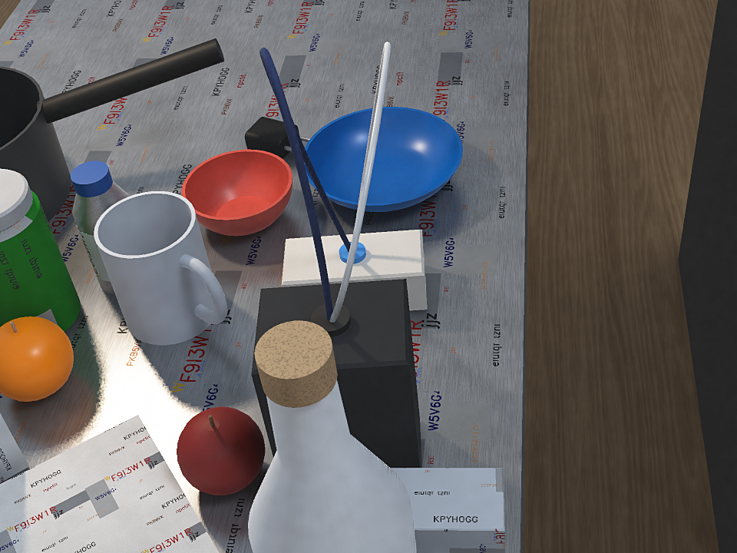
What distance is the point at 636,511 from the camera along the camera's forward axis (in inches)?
64.59

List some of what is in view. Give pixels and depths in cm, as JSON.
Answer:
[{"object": "box", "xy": [456, 508], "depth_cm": 60.5}, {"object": "mug", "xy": [163, 276], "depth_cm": 77.3}]

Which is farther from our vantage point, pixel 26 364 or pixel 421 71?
pixel 421 71

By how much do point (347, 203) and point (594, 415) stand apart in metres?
1.04

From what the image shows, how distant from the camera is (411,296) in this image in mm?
809

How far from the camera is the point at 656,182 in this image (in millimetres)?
2219

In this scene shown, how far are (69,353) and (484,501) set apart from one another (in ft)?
1.15

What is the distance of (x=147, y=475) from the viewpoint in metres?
0.72

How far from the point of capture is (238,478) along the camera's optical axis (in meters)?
0.68

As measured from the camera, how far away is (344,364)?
1.952 feet

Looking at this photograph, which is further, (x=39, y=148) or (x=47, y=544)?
(x=39, y=148)

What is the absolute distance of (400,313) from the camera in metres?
0.62

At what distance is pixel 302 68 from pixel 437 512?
62.2 cm

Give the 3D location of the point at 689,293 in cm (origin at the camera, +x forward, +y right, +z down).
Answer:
(189.2, 59.3, 3.2)

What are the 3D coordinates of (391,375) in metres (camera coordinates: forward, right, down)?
(0.599, 0.013, 0.058)

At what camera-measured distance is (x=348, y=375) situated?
1.965 ft

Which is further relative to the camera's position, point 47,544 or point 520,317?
point 520,317
